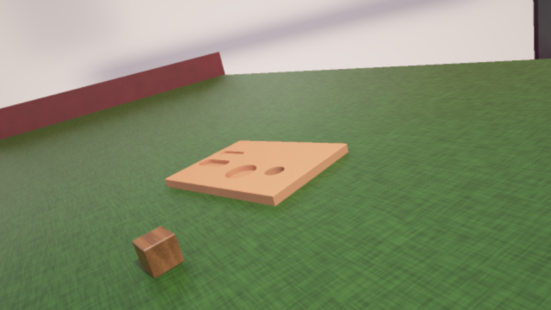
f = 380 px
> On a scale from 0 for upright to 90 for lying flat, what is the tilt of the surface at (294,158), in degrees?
90°
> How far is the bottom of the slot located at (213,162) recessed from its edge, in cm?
0.6 cm
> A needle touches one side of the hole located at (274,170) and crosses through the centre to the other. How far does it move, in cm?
2.3 cm
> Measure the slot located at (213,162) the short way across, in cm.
2.0 cm
